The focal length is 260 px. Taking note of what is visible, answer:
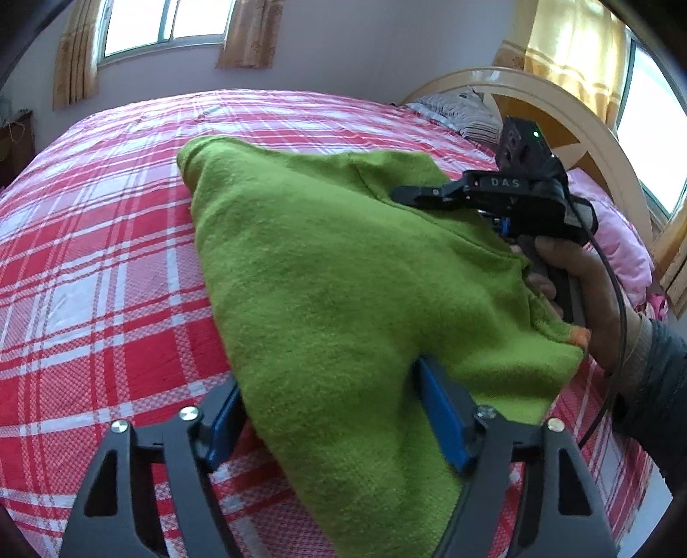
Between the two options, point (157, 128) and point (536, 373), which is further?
point (157, 128)

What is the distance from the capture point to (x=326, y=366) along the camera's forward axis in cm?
8.4

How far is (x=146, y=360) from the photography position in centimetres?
10.3

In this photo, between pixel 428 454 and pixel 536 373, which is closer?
pixel 428 454

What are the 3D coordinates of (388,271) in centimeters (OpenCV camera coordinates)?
(2.4, -0.9, 11.5)

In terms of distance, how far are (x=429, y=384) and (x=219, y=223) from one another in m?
0.12

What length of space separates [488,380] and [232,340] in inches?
4.76

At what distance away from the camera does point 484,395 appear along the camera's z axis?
111mm

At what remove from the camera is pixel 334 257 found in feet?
0.35

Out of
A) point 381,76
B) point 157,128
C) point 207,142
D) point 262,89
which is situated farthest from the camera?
point 381,76

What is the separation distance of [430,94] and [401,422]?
1.83 meters

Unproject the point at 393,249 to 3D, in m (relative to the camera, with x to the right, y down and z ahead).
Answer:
(0.028, -0.021, 0.123)

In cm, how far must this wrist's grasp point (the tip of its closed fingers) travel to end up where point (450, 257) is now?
8.9

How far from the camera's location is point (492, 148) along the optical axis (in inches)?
33.35

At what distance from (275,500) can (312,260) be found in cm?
10.2

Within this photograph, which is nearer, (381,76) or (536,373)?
(536,373)

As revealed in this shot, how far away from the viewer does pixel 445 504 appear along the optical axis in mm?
68

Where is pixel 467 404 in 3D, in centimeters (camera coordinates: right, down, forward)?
(4.5, 3.8, 7.5)

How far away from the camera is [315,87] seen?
1.55 meters

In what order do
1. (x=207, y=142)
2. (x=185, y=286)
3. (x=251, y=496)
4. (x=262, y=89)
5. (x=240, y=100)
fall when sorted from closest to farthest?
(x=251, y=496) → (x=185, y=286) → (x=207, y=142) → (x=240, y=100) → (x=262, y=89)

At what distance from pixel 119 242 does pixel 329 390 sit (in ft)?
0.61

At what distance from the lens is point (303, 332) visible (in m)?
0.09

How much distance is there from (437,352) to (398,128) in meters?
0.70

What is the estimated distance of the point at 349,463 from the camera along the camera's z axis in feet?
0.24

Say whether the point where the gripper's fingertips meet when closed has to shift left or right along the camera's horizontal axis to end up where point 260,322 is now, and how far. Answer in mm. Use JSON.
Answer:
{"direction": "left", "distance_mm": 27}

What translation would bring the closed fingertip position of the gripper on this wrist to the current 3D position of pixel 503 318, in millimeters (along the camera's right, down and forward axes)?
(103, -18, 5)

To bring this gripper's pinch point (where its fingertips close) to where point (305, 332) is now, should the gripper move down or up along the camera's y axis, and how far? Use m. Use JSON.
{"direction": "up", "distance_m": 0.021}
